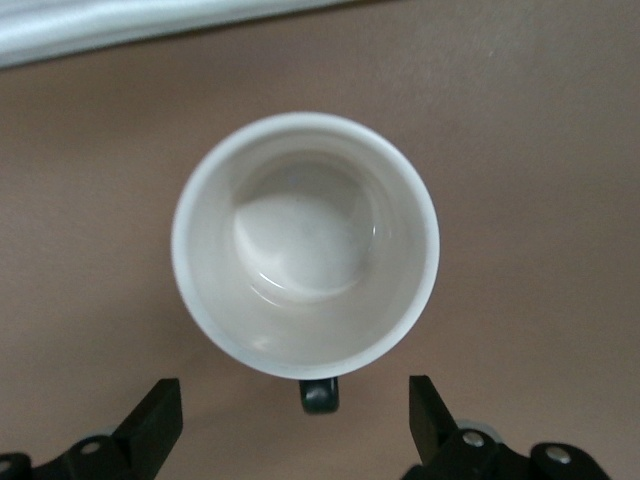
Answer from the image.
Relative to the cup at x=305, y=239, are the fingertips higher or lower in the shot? Lower.
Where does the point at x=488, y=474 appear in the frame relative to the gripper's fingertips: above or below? Below.
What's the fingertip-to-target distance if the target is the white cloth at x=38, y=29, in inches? Approx. 8.6 in.
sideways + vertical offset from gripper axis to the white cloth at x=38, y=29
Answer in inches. 5.3 in left, 6.5 in up.
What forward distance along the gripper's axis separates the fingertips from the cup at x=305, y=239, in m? Approx. 0.060 m.
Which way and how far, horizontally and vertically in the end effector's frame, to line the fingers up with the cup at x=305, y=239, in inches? 0.1 in right, 2.1 in up.
